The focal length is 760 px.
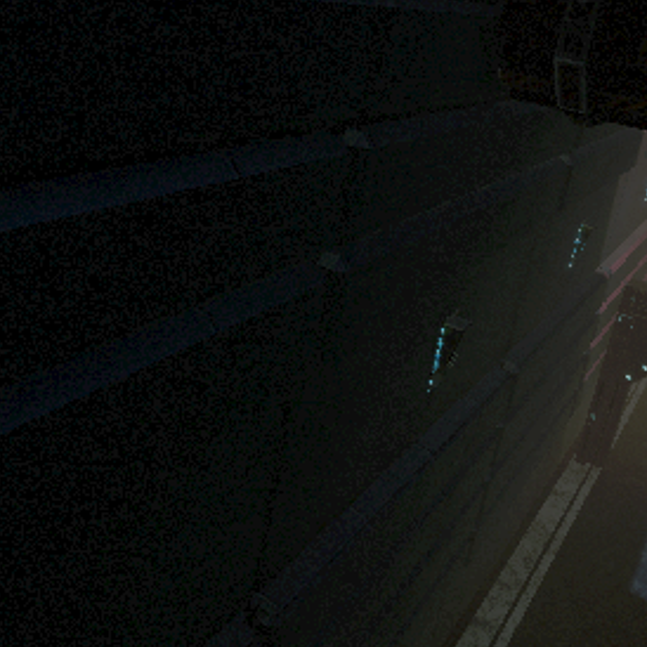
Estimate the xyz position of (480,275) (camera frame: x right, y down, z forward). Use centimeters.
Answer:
(183, -64, 905)

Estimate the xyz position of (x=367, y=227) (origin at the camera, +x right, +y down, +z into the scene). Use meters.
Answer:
(0.31, -0.73, 5.48)

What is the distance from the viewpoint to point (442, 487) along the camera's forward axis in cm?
1004

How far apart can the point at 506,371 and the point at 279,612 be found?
5642 millimetres

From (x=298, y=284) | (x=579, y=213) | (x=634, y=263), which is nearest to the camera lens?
(x=298, y=284)

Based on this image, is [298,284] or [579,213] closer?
[298,284]

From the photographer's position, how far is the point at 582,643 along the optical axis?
51.3 feet

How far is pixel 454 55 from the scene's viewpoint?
5653mm

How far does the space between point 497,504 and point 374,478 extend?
19.4 feet

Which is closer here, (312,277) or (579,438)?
(312,277)

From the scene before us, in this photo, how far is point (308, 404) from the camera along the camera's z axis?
627 cm

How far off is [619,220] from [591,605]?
7.62 m

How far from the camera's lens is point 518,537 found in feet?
58.6

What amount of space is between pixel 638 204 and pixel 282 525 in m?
14.3

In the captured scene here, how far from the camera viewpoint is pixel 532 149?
27.3ft

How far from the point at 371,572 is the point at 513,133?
4.92m

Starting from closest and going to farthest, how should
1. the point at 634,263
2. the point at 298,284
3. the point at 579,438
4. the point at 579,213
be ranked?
the point at 298,284 < the point at 579,213 < the point at 634,263 < the point at 579,438

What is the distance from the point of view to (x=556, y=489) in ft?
64.4

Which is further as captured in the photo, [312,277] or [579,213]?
[579,213]

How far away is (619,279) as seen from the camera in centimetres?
1760

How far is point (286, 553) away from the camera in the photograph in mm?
7037

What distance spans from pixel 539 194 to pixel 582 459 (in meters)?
13.1

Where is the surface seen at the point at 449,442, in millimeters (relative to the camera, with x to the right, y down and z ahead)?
(1497, 1312, 9669)
